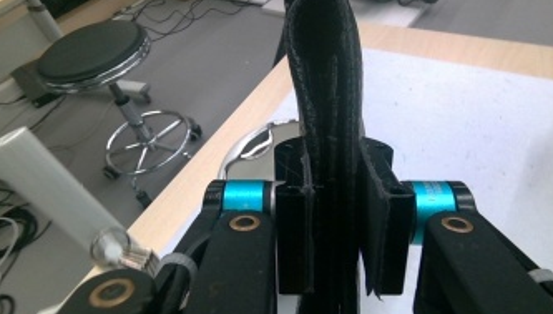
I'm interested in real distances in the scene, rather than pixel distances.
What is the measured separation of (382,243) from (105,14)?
2.81 m

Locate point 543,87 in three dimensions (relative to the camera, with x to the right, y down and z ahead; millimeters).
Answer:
(365, -95, 469)

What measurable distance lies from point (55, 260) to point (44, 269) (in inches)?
1.67

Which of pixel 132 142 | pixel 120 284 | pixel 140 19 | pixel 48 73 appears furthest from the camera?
pixel 140 19

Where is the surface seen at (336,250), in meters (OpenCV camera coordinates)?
(0.016, 0.024, 0.093)

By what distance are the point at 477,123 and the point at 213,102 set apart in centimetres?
135.0

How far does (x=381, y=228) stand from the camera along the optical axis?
0.08 metres

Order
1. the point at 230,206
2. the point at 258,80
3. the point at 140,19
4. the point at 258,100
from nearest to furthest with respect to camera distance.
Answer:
1. the point at 230,206
2. the point at 258,100
3. the point at 258,80
4. the point at 140,19

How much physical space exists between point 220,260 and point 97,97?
2.04 metres

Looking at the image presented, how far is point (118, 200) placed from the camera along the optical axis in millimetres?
1369

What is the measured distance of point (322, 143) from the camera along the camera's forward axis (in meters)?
0.09

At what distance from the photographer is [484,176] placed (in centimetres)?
39.4

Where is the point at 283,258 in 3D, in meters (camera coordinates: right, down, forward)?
(0.002, 0.024, 0.086)

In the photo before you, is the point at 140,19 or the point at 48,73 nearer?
the point at 48,73

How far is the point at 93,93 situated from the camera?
190.0 centimetres

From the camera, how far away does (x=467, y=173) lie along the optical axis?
400mm

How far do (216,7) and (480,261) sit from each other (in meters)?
2.51

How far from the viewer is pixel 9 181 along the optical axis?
158mm

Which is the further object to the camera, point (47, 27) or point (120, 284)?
point (47, 27)

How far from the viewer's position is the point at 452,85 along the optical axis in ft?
1.65

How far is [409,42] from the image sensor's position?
62.0cm

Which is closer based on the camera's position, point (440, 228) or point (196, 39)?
point (440, 228)

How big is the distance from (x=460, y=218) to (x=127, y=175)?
138.3cm
